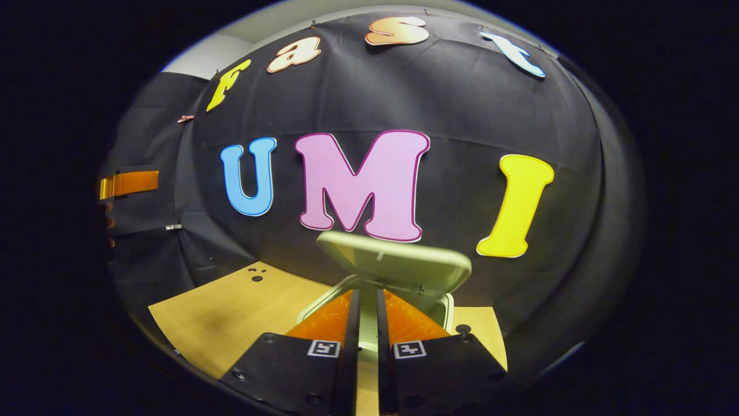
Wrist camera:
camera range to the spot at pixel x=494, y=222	0.370 meters
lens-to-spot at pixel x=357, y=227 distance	0.480 meters
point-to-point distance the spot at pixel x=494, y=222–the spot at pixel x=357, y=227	0.346 meters
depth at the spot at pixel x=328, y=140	0.420 meters
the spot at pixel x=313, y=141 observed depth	0.430 meters
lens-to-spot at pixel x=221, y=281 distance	0.586 meters
